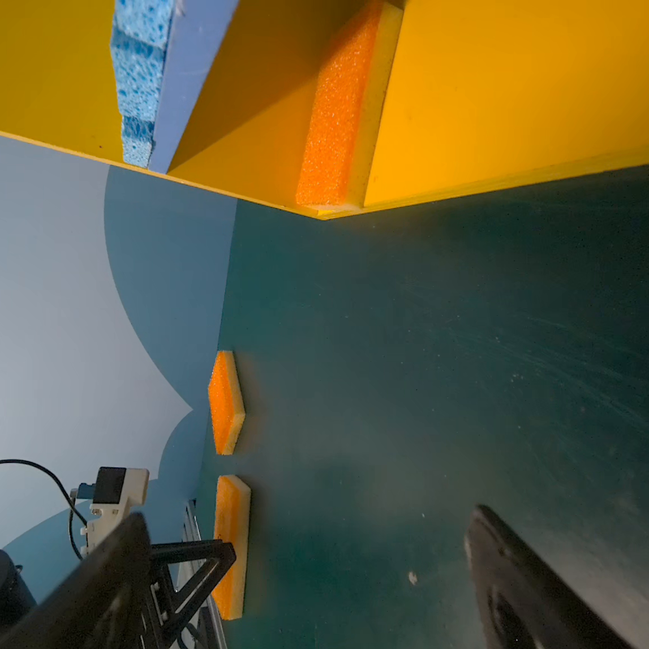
I'm trying to figure out the layout here. Is the orange sponge located at column 355, row 74 on the left or the right of the light blue sponge located at column 140, row 60 in the photo?
Options: left | right
Answer: right
Thinking about the orange sponge located at column 355, row 74, would the light blue sponge located at column 140, row 60 need to go farther away from the camera or closer to the camera to end up in the same spot?
Options: farther | closer
Answer: farther
gripper needs to back off from the orange sponge located at column 355, row 74 — up or down in the frame?
Options: down | up
Answer: down
